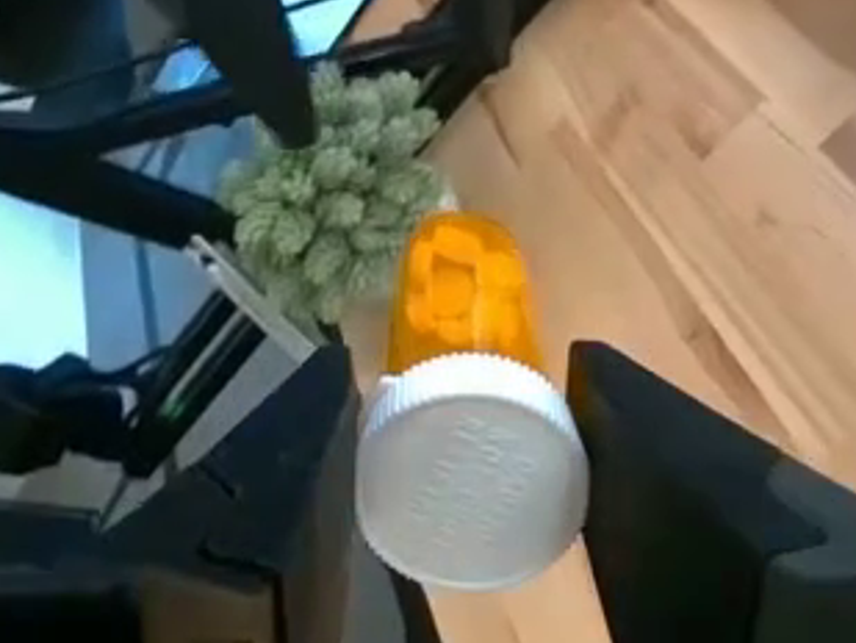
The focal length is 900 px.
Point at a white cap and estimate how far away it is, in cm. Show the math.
Position in the image: (472, 458)
Endpoints: (470, 353), (470, 588)
Apparent size = 588 - 353 = 235 px
Real size ≈ 2.7 cm
Depth = focal length * real size / apparent size = 900 * 2.7 / 235 = 10.3 cm
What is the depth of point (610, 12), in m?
0.53
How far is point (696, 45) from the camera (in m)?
0.48
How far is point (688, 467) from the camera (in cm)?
7.3
